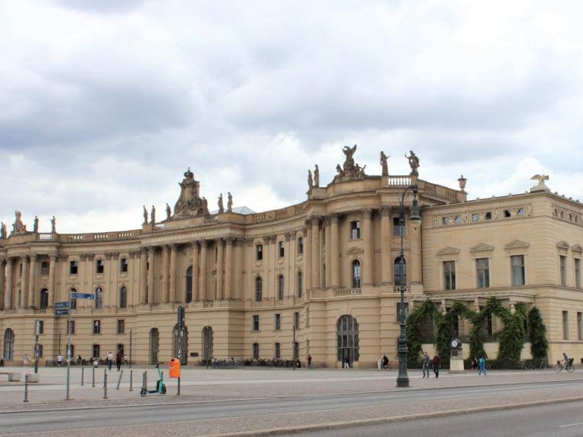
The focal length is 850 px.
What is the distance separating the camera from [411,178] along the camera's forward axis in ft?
251

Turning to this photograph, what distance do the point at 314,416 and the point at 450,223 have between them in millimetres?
55073

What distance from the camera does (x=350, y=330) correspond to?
7759 centimetres

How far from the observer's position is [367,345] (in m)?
75.5

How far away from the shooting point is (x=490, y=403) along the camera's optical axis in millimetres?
26247

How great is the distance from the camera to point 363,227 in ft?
254

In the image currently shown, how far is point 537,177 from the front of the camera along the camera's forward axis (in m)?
74.2

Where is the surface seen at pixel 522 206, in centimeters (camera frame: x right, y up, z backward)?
(1955, 99, -7088)

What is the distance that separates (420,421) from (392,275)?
178 ft

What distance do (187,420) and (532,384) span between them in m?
25.2

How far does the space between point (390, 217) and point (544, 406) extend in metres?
50.3

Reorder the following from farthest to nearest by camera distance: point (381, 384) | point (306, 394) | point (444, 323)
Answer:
point (444, 323) > point (381, 384) > point (306, 394)

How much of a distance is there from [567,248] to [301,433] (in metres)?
58.1

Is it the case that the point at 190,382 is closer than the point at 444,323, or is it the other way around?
the point at 190,382

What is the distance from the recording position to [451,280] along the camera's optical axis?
75.4m

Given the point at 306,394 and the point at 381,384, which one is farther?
the point at 381,384

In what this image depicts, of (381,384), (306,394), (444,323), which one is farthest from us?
(444,323)

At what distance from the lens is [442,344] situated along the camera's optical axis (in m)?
68.7

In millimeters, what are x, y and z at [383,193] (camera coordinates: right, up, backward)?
(8342, 2230, -76328)

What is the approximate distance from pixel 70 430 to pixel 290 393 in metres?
18.7

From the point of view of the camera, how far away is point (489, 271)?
73.1 m

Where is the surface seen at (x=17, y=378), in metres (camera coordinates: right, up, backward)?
(-15.87, -9.30, -49.82)

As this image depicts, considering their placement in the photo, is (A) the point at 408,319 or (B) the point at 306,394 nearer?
(B) the point at 306,394
